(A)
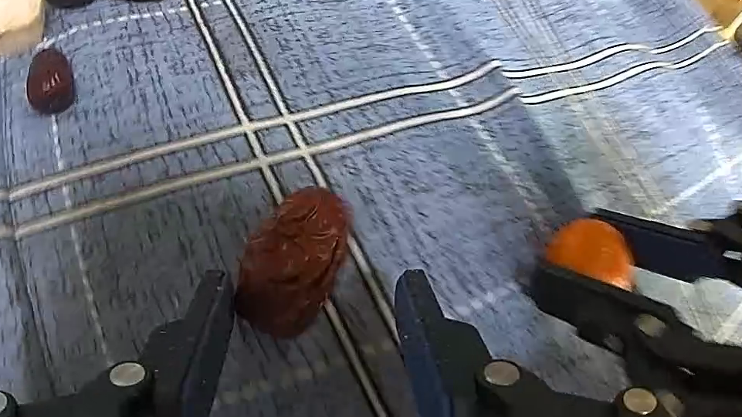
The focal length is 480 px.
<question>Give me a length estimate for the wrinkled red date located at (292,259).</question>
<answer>4.4 cm</answer>
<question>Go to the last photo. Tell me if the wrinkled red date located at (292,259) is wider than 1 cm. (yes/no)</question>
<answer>yes</answer>
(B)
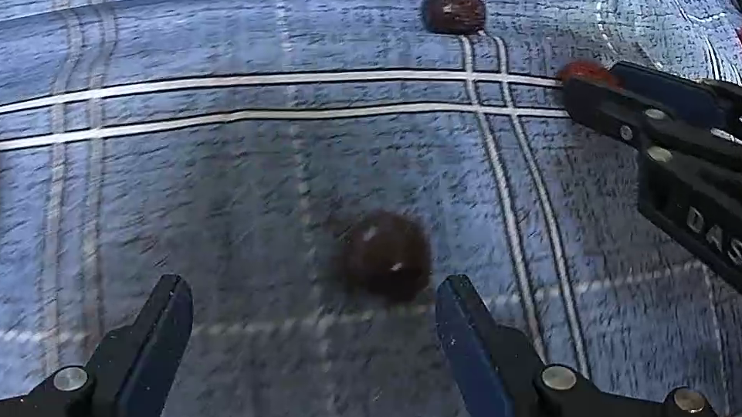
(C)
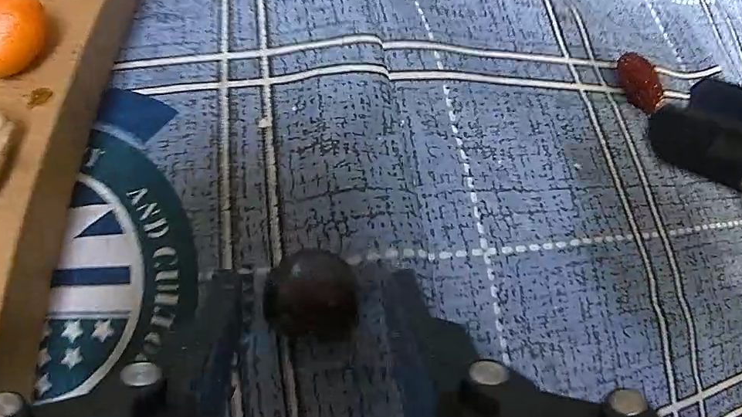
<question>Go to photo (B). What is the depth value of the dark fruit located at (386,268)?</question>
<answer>12.7 cm</answer>
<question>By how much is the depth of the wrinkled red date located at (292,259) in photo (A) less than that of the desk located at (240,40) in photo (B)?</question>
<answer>5.3 cm</answer>
